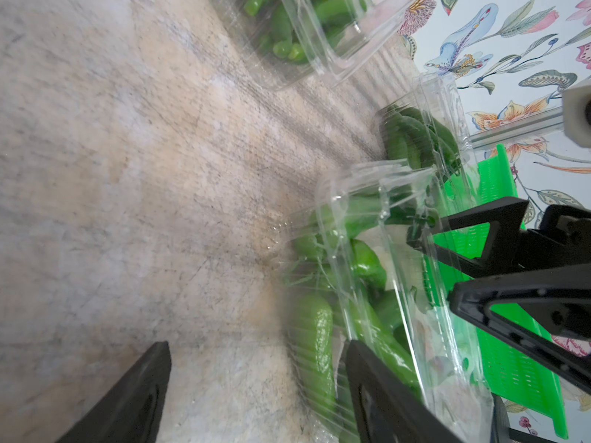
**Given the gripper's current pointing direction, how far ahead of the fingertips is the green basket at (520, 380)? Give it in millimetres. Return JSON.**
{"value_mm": 116}

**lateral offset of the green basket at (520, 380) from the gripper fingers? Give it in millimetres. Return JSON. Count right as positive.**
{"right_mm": 306}

